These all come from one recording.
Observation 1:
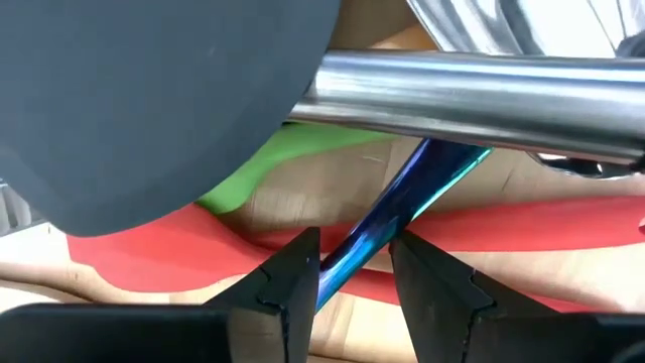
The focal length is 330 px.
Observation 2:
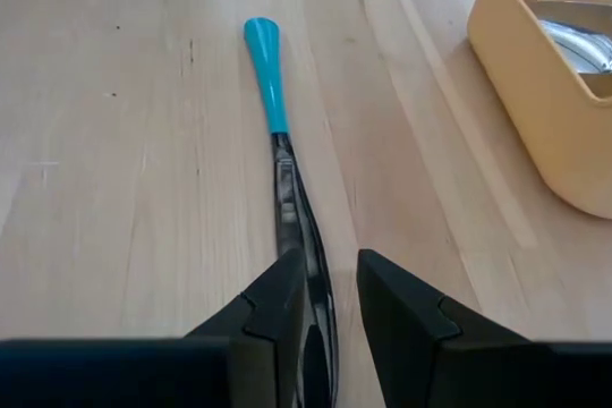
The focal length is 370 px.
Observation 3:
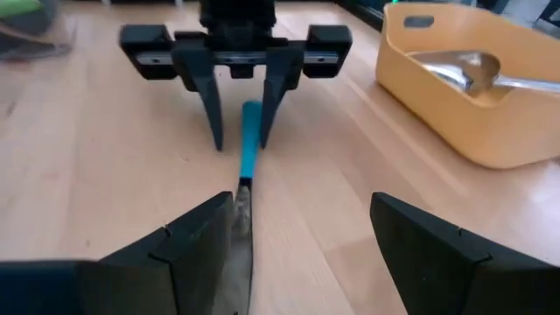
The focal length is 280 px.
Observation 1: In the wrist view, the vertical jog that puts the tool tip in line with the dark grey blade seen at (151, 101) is 5 cm up.
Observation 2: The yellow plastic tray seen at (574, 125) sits 15 cm from the gripper's fingertips.
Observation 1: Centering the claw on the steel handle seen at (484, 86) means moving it 2 cm right and 5 cm up.
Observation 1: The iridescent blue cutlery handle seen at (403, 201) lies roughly 3 cm from the fingertips.
